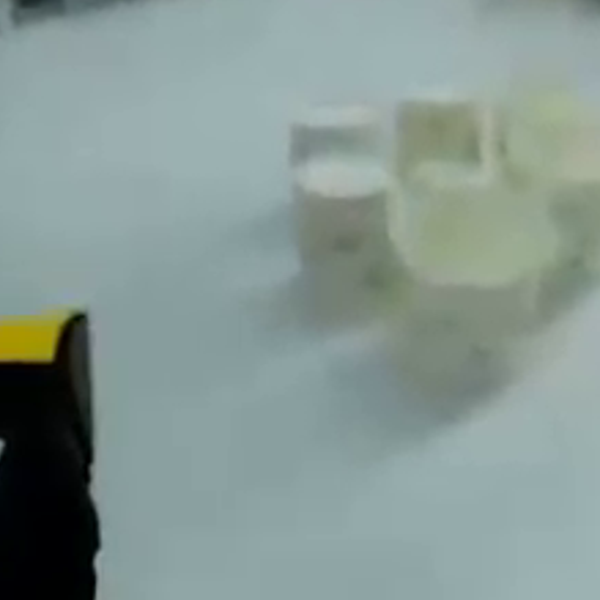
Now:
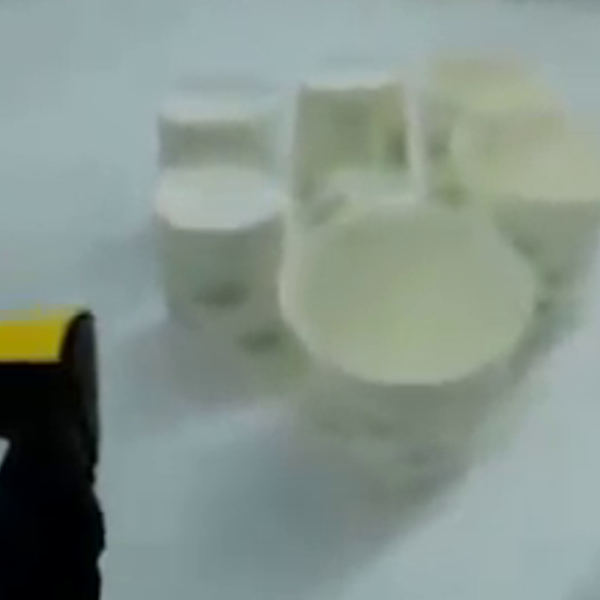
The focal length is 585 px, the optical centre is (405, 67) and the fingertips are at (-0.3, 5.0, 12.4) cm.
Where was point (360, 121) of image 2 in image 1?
[448, 129]
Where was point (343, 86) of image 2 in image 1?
[434, 100]
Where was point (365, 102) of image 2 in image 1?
[452, 114]
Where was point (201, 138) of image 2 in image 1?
[326, 138]
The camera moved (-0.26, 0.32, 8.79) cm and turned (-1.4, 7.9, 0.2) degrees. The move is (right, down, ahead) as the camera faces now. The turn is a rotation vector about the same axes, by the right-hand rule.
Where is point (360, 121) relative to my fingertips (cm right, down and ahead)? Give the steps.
Same point in image 1: (448, 129)
Lens distortion: small
Without the rotation = (448, 129) rotated by (1.4, -7.9, -0.2) degrees = (367, 115)
Disparity in x = 367 - 360 = 7 px, too small to triangulate
Estimated depth ~ 29.0 cm
Right of the camera = (x - centre x) * depth / focal length = (360 - 405) * 29.0 / 585 = -2.2 cm
Down from the camera = (y - centre y) * depth / focal length = (121 - 67) * 29.0 / 585 = 2.7 cm
From the fingertips = (right, down, depth) - fingertips = (-2.2, 2.7, 29.0) - (-0.3, 5.0, 12.4) = (-1.9, -2.3, 16.6) cm
Between the fingers? no
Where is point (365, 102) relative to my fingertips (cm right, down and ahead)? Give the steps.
Same point in image 1: (452, 114)
Lens distortion: small
Without the rotation = (452, 114) rotated by (1.4, -7.9, -0.2) degrees = (371, 100)
Disparity in x = 371 - 365 = 6 px, too small to triangulate
Estimated depth ~ 29.1 cm
Right of the camera = (x - centre x) * depth / focal length = (365 - 405) * 29.1 / 585 = -2.0 cm
Down from the camera = (y - centre y) * depth / focal length = (102 - 67) * 29.1 / 585 = 1.7 cm
From the fingertips = (right, down, depth) - fingertips = (-2.0, 1.7, 29.1) - (-0.3, 5.0, 12.4) = (-1.7, -3.3, 16.7) cm
Between the fingers? no
